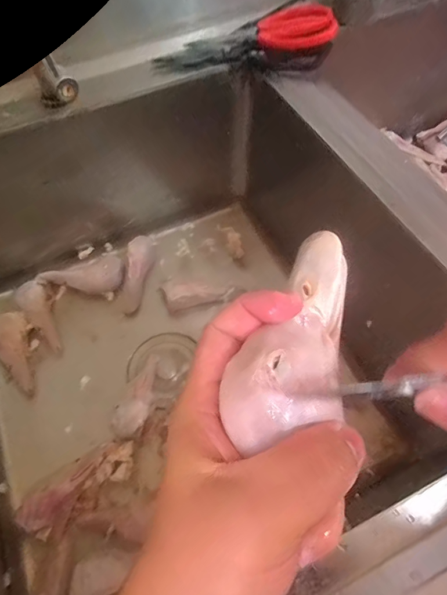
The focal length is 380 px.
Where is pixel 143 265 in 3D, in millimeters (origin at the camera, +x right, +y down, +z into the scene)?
(-127, -50, 606)

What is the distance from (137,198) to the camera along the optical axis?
60.9cm

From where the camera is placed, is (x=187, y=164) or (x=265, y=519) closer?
(x=265, y=519)

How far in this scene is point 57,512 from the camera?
0.428 m

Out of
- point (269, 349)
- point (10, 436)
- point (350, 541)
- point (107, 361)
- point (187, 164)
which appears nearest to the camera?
point (269, 349)

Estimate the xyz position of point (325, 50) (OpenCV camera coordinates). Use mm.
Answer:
(124, -299, 481)

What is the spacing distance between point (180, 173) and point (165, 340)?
10.41 inches

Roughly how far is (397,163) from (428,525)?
1.040 feet

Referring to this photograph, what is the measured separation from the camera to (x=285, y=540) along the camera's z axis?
0.120 meters

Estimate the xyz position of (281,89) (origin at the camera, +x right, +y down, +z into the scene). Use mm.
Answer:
(70, -250, 472)

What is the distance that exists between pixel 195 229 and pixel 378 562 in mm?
522

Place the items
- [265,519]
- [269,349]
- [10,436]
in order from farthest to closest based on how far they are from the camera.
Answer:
[10,436] → [269,349] → [265,519]

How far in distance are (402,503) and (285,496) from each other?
15.4cm

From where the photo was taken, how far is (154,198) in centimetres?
61.7

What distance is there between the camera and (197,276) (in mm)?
601

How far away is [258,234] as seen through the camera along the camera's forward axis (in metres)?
0.652

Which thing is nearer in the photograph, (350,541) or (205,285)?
(350,541)

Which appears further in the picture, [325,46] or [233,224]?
[233,224]

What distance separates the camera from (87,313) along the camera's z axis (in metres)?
0.574

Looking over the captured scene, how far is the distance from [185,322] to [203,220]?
18.0 cm

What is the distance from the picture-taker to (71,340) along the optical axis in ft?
1.828

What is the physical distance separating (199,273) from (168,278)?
5.0 centimetres

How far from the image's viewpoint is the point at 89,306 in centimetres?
57.8
